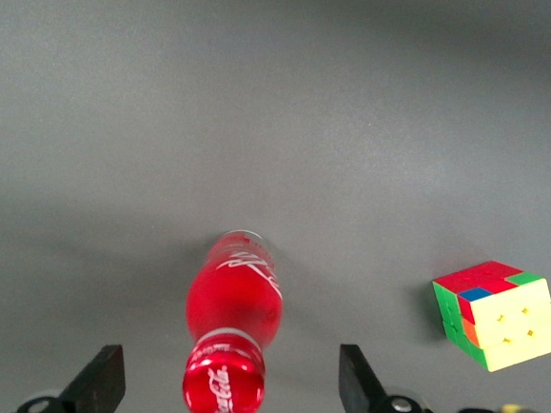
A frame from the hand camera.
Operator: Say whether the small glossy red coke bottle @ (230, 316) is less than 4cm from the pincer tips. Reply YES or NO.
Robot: YES
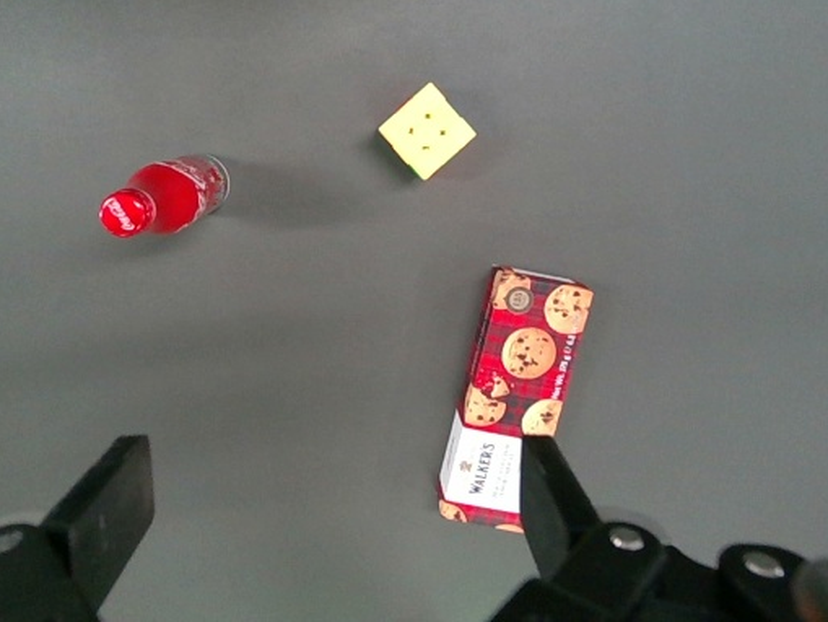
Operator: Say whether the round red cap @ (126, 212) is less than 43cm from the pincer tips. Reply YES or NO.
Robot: YES
